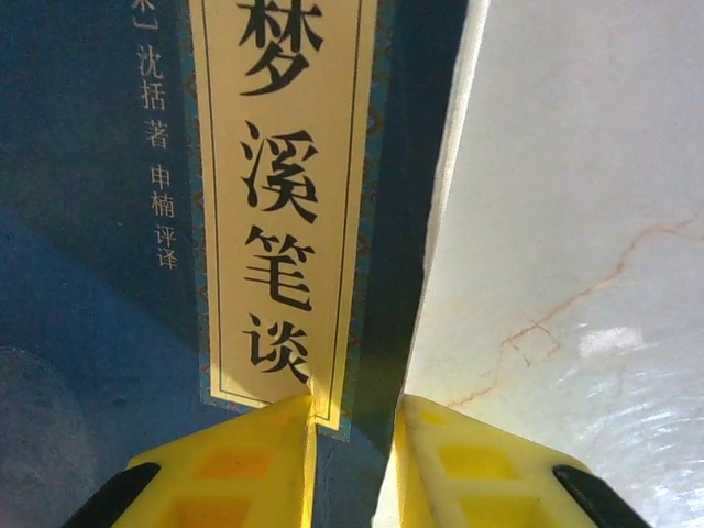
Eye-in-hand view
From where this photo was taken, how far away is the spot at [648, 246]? approximately 71 millimeters
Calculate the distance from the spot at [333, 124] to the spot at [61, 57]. approximately 50 millimeters
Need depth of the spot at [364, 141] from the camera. approximately 66 millimeters
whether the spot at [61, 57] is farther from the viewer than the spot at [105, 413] no
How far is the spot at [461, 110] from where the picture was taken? approximately 66 millimeters
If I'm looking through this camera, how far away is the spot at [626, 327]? approximately 77 millimeters
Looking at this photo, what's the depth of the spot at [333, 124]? approximately 65 millimeters
